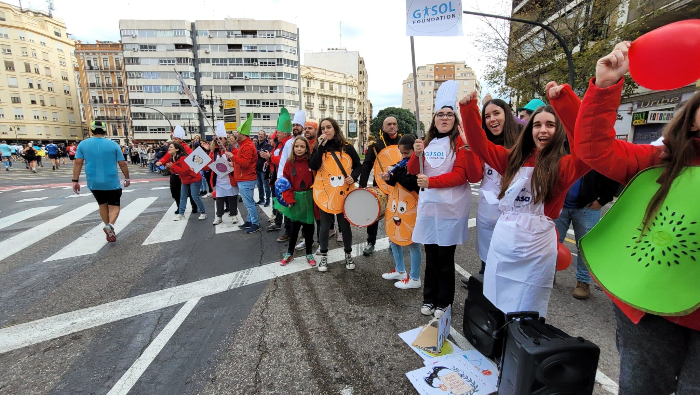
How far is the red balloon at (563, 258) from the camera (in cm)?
208.2
